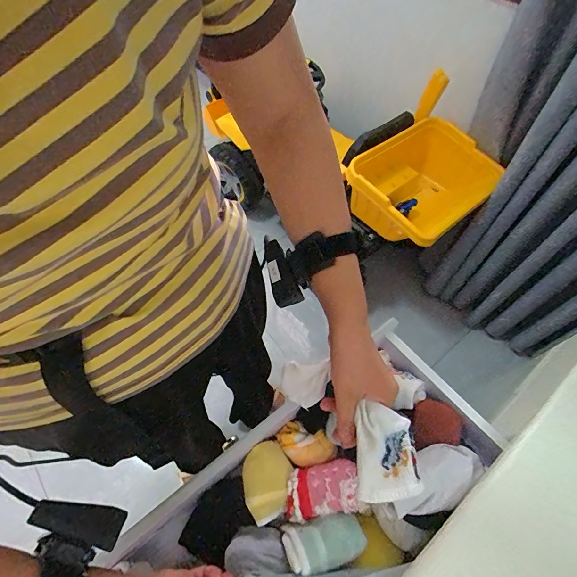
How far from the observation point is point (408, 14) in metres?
1.083

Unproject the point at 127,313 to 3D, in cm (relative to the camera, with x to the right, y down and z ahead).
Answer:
(-13.1, 2.0, 27.8)

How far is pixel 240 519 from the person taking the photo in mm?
437

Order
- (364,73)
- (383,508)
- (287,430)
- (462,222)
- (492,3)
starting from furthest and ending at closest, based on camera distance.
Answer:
1. (364,73)
2. (462,222)
3. (492,3)
4. (287,430)
5. (383,508)

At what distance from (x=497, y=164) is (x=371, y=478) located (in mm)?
968

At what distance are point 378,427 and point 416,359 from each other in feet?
0.732

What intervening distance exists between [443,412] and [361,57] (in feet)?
4.293

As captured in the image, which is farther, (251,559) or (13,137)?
(251,559)

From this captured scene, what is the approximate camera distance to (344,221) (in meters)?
0.333

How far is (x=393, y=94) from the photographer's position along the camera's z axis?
126.9cm

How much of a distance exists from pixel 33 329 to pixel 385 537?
1.435 ft

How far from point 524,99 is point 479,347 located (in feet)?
2.633

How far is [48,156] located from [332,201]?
9.33 inches

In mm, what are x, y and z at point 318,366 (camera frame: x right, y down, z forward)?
(33, 84, 368)

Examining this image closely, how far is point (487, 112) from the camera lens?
928mm

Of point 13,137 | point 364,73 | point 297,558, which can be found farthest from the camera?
point 364,73

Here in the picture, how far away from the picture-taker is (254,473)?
16.48 inches

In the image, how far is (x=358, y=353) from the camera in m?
0.336

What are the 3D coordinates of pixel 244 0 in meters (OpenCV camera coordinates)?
(-0.026, -0.172, 0.203)

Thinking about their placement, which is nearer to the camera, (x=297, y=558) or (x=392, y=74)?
(x=297, y=558)

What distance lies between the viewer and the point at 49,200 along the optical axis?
0.533 feet

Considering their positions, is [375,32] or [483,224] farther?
[375,32]

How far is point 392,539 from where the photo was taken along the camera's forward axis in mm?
409
